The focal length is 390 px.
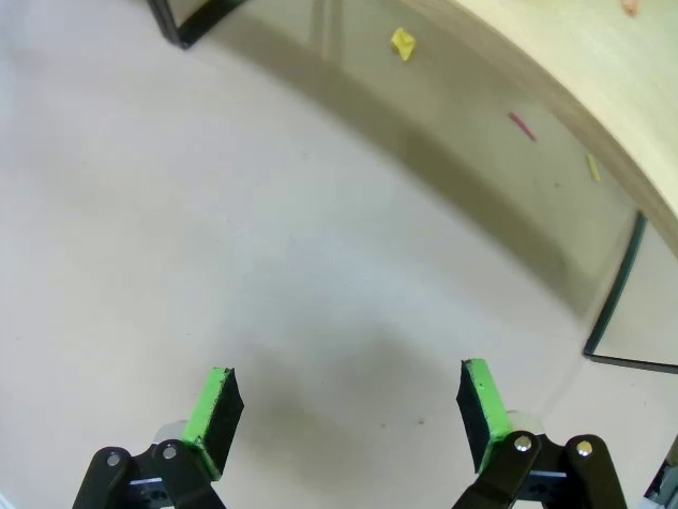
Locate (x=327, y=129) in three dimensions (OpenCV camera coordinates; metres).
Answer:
(-0.008, -0.086, 0.256)

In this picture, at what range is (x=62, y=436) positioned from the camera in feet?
0.69

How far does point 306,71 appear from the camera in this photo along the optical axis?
0.26m

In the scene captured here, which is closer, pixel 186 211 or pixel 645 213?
pixel 645 213

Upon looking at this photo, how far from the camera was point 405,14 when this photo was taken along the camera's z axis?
0.28 m

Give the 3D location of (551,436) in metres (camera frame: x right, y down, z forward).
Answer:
(0.165, 0.140, 0.246)

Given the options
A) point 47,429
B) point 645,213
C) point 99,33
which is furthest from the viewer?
point 99,33

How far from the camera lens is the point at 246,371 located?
232 millimetres

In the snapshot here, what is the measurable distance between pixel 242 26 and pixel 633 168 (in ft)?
0.91

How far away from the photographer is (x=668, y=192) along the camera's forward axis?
98 millimetres

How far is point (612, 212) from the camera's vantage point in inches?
10.82

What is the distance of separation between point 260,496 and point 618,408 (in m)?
0.30

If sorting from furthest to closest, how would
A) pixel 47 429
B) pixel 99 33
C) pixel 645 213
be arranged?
pixel 99 33
pixel 47 429
pixel 645 213

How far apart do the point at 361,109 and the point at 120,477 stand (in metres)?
0.25

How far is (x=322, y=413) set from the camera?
0.767 ft

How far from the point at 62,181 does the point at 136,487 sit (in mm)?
246

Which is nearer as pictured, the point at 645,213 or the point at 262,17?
the point at 645,213

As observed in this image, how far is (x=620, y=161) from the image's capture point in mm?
104

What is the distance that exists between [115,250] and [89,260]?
0.073 ft

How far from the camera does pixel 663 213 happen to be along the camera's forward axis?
0.346ft

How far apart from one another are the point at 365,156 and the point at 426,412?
6.94 inches

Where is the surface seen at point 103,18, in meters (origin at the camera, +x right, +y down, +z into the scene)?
(-0.205, -0.207, 0.249)

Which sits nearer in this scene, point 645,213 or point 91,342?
point 645,213
